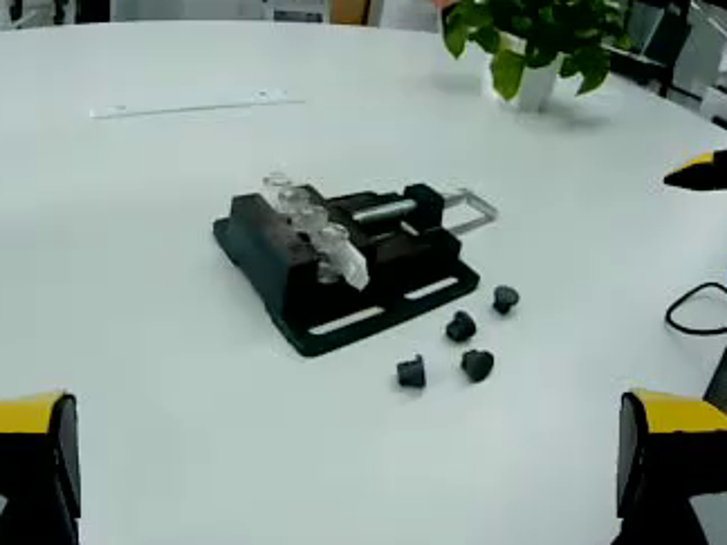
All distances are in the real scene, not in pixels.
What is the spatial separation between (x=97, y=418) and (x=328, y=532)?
121 millimetres

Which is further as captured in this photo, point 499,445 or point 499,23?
point 499,23

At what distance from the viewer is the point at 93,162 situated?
39.2 centimetres

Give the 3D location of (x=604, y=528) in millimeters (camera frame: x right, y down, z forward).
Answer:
(123, 137, 197)

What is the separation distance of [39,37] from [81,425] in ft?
3.324

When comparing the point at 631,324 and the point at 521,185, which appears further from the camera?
the point at 521,185

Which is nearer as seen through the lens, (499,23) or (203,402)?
(203,402)

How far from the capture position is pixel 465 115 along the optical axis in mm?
720

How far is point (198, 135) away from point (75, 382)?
0.345 metres

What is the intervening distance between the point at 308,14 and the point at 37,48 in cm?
225.3

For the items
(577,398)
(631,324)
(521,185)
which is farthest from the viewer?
(521,185)

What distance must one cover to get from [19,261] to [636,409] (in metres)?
0.346

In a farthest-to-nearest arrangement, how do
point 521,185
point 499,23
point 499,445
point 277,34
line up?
point 277,34 → point 499,23 → point 521,185 → point 499,445

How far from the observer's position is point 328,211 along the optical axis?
12.27 inches

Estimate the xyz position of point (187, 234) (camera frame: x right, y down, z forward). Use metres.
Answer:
(-0.130, -0.026, 0.334)

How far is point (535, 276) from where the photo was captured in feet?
1.234

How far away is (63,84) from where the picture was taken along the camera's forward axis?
553 millimetres

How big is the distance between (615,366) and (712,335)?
14.5 cm

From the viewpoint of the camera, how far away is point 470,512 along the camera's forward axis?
202 millimetres

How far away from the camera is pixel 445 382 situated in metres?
0.269

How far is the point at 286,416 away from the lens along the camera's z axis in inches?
9.10

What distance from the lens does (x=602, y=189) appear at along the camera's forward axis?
575mm

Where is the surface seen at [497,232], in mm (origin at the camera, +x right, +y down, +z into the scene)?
(124, -35, 427)
